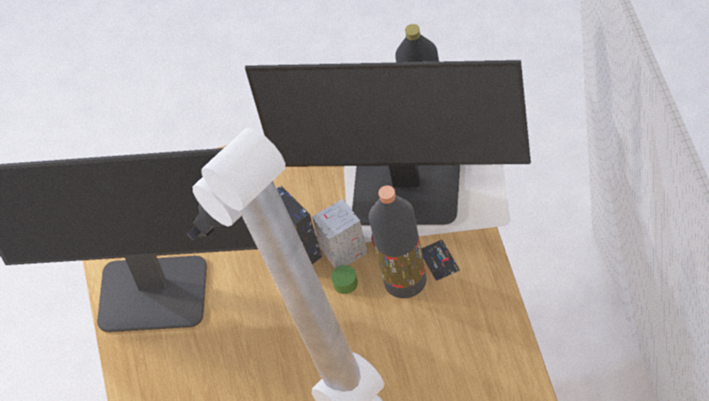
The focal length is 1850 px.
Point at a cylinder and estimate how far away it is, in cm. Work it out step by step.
Pixel: (344, 279)
Edge pixels: (341, 265), (348, 293)
Apparent size = sqrt((348 - 341)**2 + (293 - 265)**2) = 29 px
Physical size ~ 5.8 cm
Depth = focal length * physical size / apparent size = 1850 * 5.8 / 29 = 370.0 cm
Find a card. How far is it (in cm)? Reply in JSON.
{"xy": [439, 260], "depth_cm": 374.4}
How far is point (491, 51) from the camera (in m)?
4.98
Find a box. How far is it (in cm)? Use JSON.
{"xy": [339, 234], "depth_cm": 367.4}
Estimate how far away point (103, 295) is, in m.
3.79
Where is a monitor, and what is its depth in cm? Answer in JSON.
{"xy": [396, 124], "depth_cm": 365.3}
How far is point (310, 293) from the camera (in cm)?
319.4
